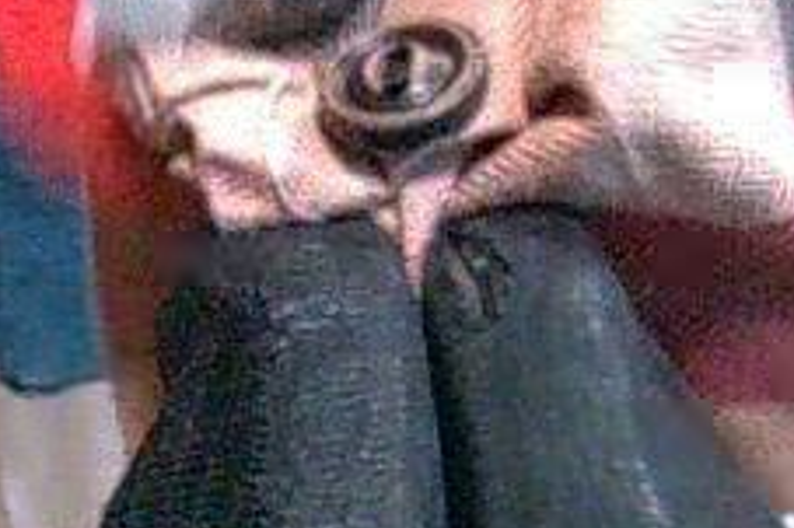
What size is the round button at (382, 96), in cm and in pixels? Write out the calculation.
Real size ≈ 1.1 cm
Opposite edges: (324, 122), (485, 53)
Size in pixels = √((485 - 324)² + (122 - 53)²) = 175 px
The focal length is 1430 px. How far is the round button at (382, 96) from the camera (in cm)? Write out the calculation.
Distance = focal length × real size / size in pixels = 1430 × 1.1 / 175 = 9.0 cm
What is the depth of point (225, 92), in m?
0.102
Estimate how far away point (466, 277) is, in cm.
7.8
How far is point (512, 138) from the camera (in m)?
0.091
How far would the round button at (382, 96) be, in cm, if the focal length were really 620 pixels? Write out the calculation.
Distance = focal length × real size / size in pixels = 620 × 1.1 / 175 = 3.9 cm
